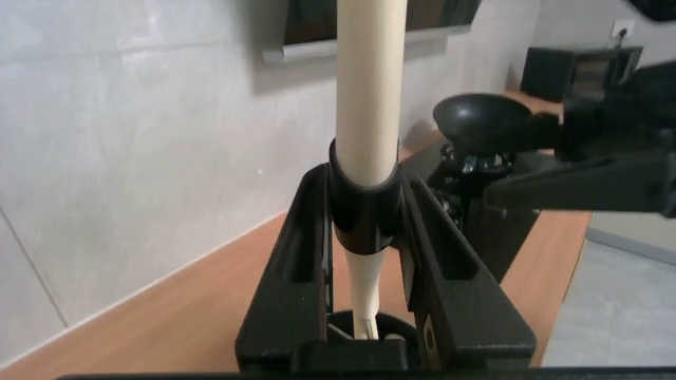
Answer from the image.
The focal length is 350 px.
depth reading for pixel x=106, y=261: 59.1 cm
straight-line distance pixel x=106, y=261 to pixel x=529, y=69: 168.6 cm
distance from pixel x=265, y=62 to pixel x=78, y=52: 33.2 cm
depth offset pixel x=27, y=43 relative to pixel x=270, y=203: -44.3 cm
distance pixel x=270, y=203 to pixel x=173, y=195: 26.4 cm
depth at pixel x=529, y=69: 149.9 cm
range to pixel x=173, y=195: 65.6 cm
